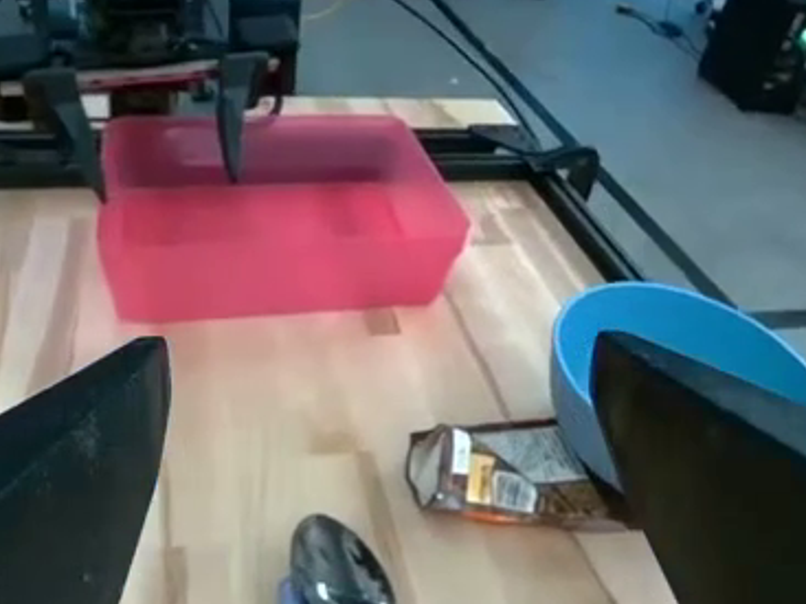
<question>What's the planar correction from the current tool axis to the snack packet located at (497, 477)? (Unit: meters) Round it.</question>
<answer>0.08 meters to the right, then 0.19 meters down</answer>
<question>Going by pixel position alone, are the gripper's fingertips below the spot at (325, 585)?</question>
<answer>no</answer>
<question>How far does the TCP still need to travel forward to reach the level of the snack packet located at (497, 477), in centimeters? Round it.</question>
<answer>22 centimeters</answer>
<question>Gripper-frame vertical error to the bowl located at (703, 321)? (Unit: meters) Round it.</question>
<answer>0.14 meters down</answer>
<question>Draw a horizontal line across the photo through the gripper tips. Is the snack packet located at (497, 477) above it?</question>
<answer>no</answer>
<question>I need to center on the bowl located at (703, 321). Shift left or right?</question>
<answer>right</answer>
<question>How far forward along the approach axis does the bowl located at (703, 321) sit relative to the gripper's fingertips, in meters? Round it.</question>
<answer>0.31 meters</answer>
